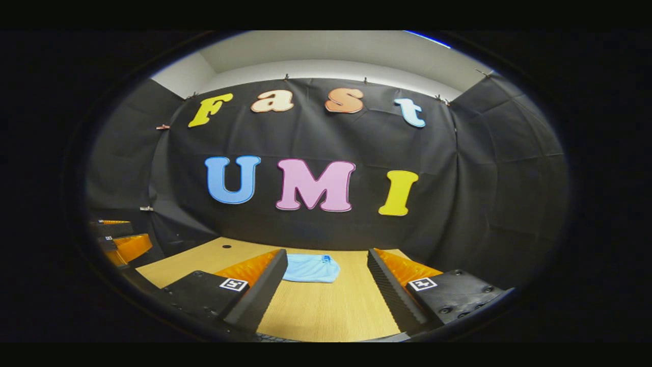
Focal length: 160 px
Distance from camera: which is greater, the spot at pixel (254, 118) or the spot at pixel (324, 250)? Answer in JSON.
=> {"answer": "spot at pixel (324, 250)"}
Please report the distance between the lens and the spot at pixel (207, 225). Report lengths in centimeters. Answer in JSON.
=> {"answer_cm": 71.8}
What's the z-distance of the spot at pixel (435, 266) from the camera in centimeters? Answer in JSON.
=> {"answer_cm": 70.7}
